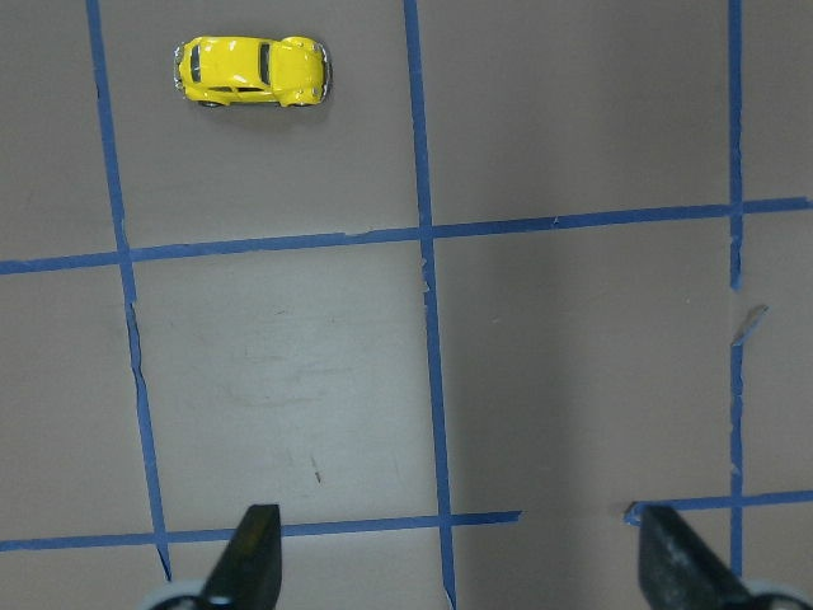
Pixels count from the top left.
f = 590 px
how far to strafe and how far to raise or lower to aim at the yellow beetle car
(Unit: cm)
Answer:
12.6 centimeters left, 19.9 centimeters up
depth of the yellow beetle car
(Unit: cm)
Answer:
approximately 42.2 centimeters
